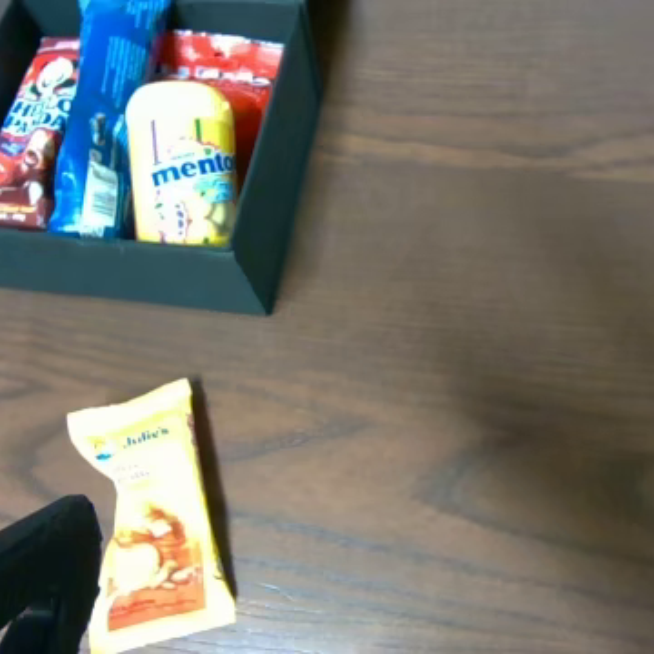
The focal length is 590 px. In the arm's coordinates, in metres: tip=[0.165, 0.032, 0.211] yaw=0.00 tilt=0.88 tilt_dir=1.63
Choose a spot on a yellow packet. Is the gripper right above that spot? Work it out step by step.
Yellow packet: at (166, 598)
Going straight down, the gripper lands at: (407, 585)
Offset right in the picture ~ -0.114 m
Offset up in the picture ~ -0.008 m
Picture right, in the arm's axes = (cos(yaw), sin(yaw)) = (cos(0.00), sin(0.00)) = (1.000, 0.000)
Picture up, in the arm's axes = (-sin(yaw), cos(yaw)) = (0.000, 1.000)
Move = offset right * picture right + offset up * picture up = -0.114 * (1.000, 0.000) + (-0.008) * (0.000, 1.000) = (-0.114, -0.008) m
New position = tip + move = (0.165, 0.032) + (-0.114, -0.008) = (0.051, 0.024) m
Distance to move = sqrt((-0.114)**2 + (-0.008)**2) = 0.114 m
Lined up (within 0.02 m)? 0.114 >= 0.02, so no
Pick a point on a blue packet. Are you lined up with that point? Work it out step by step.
Blue packet: at (120, 29)
Going straight down, the gripper lands at: (407, 585)
Offset right in the picture ~ -0.161 m
Offset up in the picture ~ 0.291 m
Picture right, in the arm's axes = (cos(yaw), sin(yaw)) = (cos(0.00), sin(0.00)) = (1.000, 0.000)
Picture up, in the arm's axes = (-sin(yaw), cos(yaw)) = (0.000, 1.000)
Move = offset right * picture right + offset up * picture up = -0.161 * (1.000, 0.000) + 0.291 * (0.000, 1.000) = (-0.161, 0.291) m
New position = tip + move = (0.165, 0.032) + (-0.161, 0.291) = (0.004, 0.323) m
Distance to move = sqrt((-0.161)**2 + 0.291**2) = 0.333 m
Lined up (within 0.02 m)? 0.333 >= 0.02, so no
